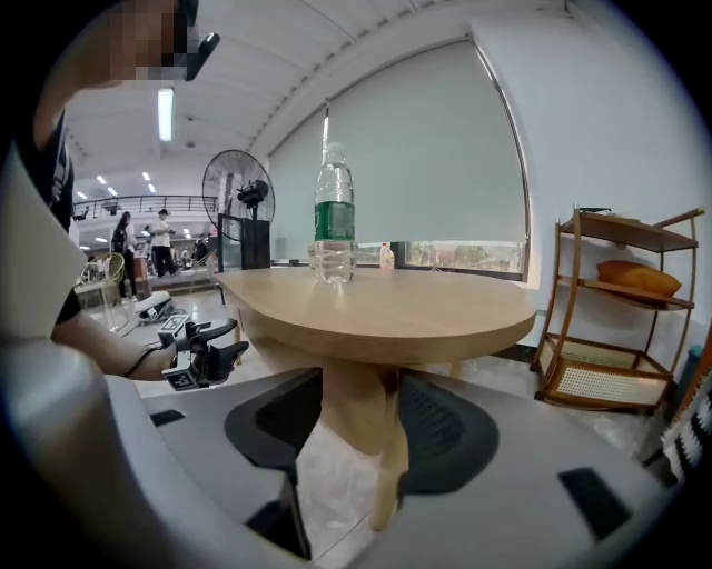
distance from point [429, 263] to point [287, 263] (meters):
2.25
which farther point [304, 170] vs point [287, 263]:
point [287, 263]
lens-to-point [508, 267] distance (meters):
0.96
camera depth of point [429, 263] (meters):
1.34
